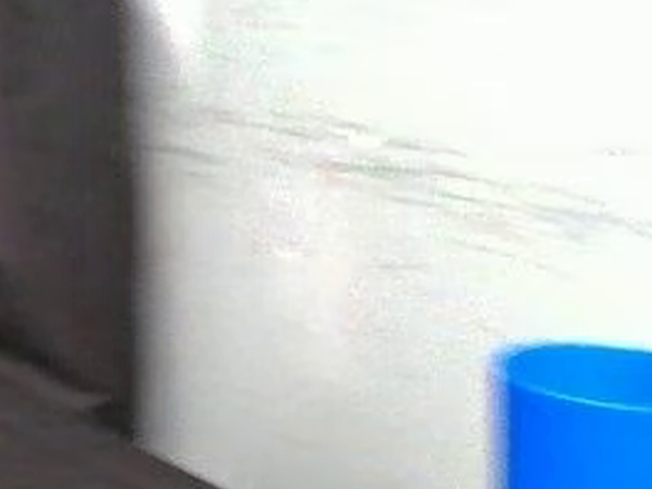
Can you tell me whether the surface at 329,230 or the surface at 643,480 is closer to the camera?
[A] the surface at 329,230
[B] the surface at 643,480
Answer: B
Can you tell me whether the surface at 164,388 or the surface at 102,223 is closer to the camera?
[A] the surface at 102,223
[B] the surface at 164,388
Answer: A
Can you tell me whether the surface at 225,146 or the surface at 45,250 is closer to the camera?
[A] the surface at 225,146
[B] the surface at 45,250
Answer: B
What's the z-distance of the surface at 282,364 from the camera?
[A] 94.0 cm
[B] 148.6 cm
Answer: A
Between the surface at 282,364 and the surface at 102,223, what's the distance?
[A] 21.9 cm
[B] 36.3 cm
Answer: A
